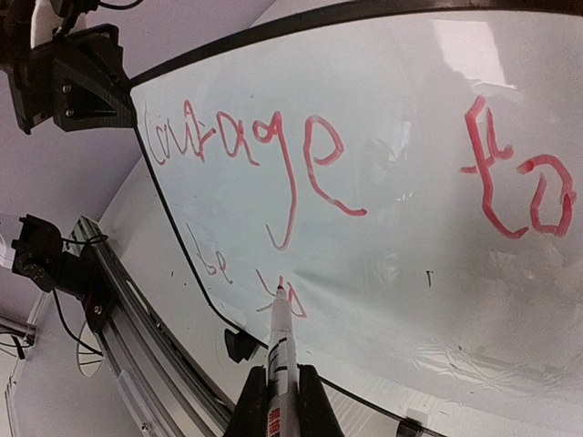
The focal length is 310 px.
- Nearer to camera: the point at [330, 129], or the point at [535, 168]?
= point at [535, 168]
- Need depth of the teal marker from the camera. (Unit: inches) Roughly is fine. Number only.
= No teal marker in view
